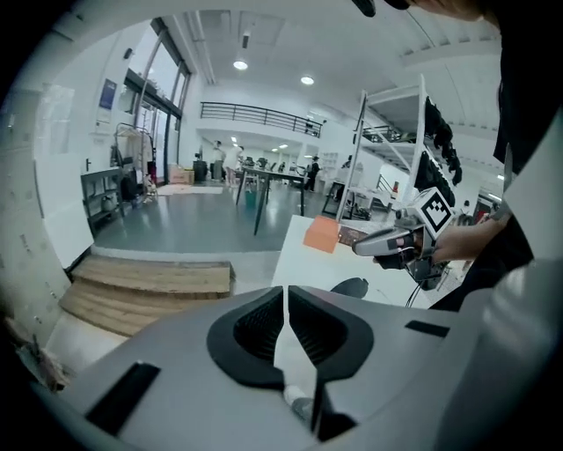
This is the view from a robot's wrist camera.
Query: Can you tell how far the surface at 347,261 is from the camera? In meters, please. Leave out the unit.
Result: 0.522
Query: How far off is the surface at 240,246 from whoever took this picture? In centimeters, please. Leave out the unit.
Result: 130.9
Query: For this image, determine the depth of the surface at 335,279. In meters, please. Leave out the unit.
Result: 0.415
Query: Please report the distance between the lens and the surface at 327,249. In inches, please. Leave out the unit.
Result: 22.4
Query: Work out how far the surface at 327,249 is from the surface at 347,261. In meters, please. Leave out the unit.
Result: 0.100
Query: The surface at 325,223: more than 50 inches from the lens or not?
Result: No
